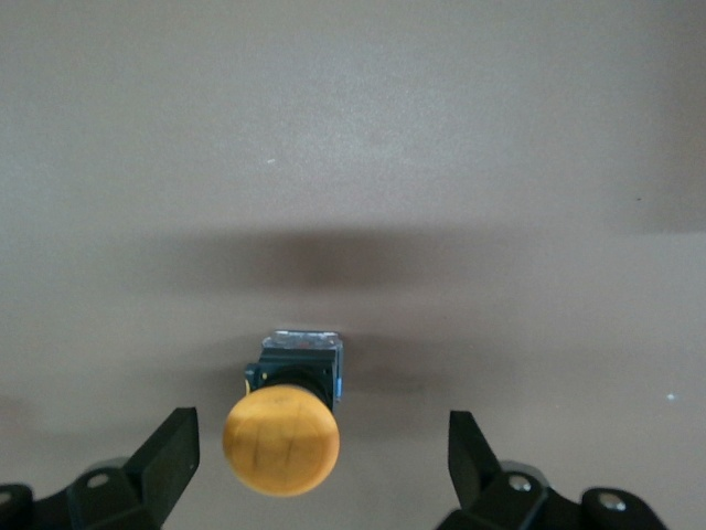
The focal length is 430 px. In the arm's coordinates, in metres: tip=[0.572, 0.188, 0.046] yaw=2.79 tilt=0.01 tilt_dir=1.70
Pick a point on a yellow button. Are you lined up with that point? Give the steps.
Yellow button: pixel (280, 433)
Going straight down, the gripper lands at: (327, 422)
Gap right in the image ≈ -0.014 m
Gap up in the image ≈ 0.009 m (as if seen from straight overhead; perspective puts the point's pixel below the landing spot)
Image right, in the arm's axes = (cos(yaw), sin(yaw)) = (cos(2.79), sin(2.79)) = (-0.939, 0.344)
Image up, in the arm's axes = (-sin(yaw), cos(yaw)) = (-0.344, -0.939)
Move = gap right × image right + gap up × image up = -0.014 × (-0.939, 0.344) + 0.009 × (-0.344, -0.939) = (0.010, -0.013) m
New position = tip + move = (0.572, 0.188) + (0.010, -0.013) = (0.582, 0.175) m
Length of the move = √(0.010² + (-0.013)²) = 0.016 m
Lined up (within 0.02 m)? 0.016 < 0.02, so yes
